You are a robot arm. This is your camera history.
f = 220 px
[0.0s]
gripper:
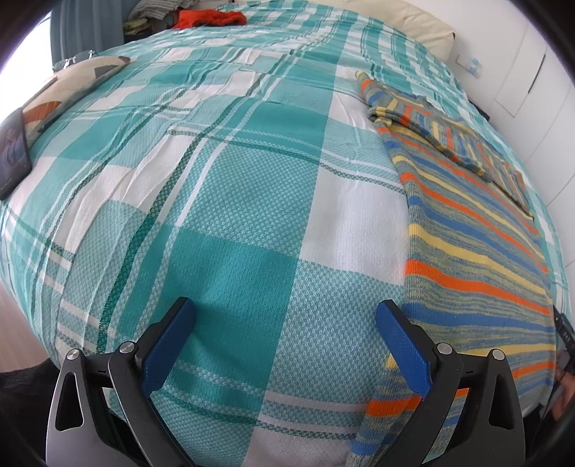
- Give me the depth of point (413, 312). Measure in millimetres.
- approx. 102 millimeters
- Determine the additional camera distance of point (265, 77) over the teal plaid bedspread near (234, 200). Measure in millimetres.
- approx. 106 millimeters
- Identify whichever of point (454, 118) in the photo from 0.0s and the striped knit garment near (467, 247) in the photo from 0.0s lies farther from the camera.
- point (454, 118) in the photo from 0.0s
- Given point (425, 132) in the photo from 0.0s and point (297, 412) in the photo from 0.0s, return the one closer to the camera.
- point (297, 412) in the photo from 0.0s
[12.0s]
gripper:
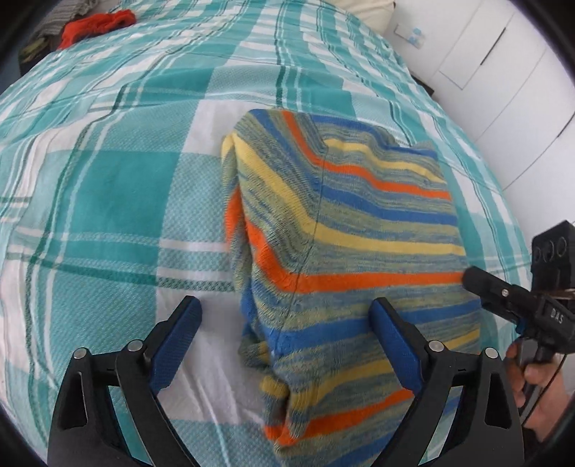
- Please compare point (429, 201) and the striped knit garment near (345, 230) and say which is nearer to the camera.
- the striped knit garment near (345, 230)
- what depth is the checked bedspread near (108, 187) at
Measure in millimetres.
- approx. 108 millimeters
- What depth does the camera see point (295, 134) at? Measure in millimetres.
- approx. 142 millimeters
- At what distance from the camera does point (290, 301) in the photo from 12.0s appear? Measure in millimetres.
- approx. 93 millimeters
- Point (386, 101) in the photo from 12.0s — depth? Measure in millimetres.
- approx. 268 millimeters
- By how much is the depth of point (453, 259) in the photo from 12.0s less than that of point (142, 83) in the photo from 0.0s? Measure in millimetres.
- 72 millimeters
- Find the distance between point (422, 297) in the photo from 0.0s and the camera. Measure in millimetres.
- approx. 106 millimeters
